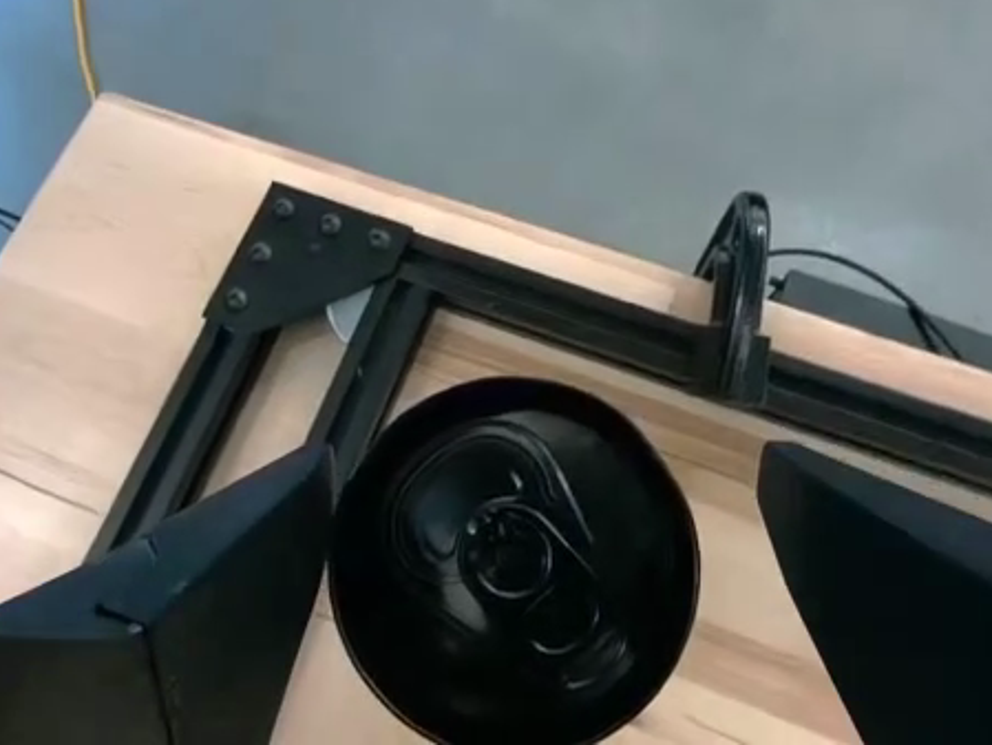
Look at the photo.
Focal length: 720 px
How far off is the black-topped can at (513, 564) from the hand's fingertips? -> 1.5 centimetres
